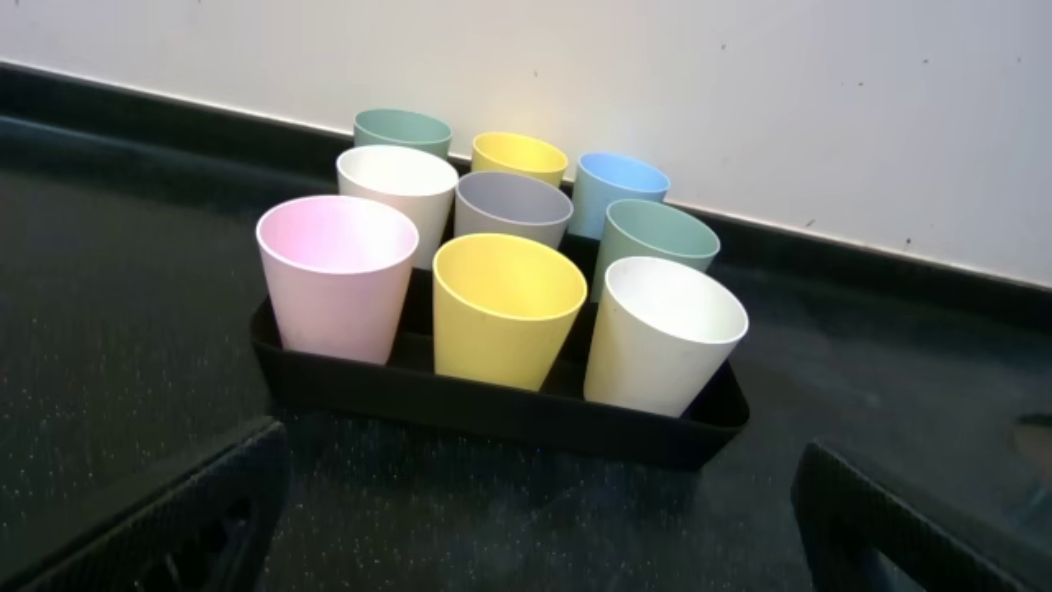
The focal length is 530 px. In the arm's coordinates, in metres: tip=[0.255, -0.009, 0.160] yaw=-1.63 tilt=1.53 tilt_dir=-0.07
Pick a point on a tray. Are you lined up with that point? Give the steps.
Tray: pixel (492, 403)
Going straight down, the gripper lands: below the picture
Offset right in the picture ≈ 0.001 m
Offset up in the picture ≈ 0.137 m
Picture right, in the arm's axes = (cos(yaw), sin(yaw)) = (cos(-1.63), sin(-1.63)) = (-0.059, -0.998)
Picture up, in the arm's axes = (-sin(yaw), cos(yaw)) = (0.998, -0.059)
Move = offset right × picture right + offset up × picture up = 0.001 × (-0.059, -0.998) + 0.137 × (0.998, -0.059) = (0.137, -0.009) m
Goal = tip + move = (0.255, -0.009) + (0.137, -0.009) = (0.392, -0.018) m
Distance to move = √(0.137² + (-0.009)²) = 0.137 m
Lined up (within 0.02 m)? 0.137 ≥ 0.02, so no
